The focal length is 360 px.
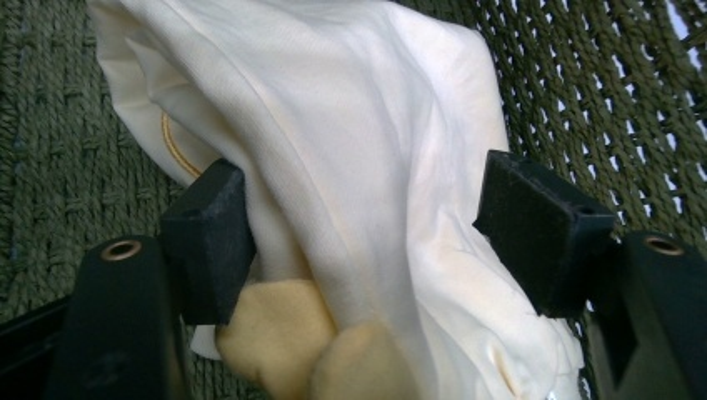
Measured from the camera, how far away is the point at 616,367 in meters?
0.067

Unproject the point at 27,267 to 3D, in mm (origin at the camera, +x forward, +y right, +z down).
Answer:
(141, -128, 27)

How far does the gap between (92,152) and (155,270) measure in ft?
0.414

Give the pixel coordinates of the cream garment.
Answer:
[350, 150]

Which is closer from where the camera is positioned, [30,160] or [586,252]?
[586,252]

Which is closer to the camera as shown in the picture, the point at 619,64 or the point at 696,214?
the point at 696,214

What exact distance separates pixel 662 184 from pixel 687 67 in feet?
0.142

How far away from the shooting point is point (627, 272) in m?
0.067

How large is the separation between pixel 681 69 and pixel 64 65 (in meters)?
0.256

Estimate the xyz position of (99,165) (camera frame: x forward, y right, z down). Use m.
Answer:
(0.158, -0.111, -0.015)

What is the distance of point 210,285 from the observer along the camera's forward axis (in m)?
0.077

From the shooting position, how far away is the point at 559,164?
18.5 centimetres

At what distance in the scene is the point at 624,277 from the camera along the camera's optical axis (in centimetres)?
6.8

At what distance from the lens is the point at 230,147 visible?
0.305ft

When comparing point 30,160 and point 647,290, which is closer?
point 647,290

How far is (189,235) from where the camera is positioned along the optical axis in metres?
0.074

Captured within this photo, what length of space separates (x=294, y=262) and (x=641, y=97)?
0.153 metres

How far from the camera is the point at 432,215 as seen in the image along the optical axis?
0.153m
